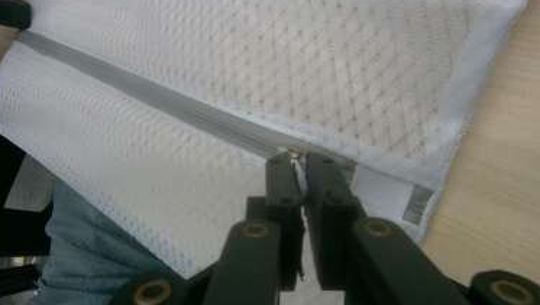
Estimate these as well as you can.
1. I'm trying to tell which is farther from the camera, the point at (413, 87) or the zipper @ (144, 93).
zipper @ (144, 93)
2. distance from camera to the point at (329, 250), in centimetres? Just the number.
8
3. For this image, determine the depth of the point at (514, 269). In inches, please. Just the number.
5
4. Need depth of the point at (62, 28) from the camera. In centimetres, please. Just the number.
28
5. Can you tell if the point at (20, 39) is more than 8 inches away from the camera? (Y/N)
Y
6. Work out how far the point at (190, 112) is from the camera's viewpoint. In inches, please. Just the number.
8
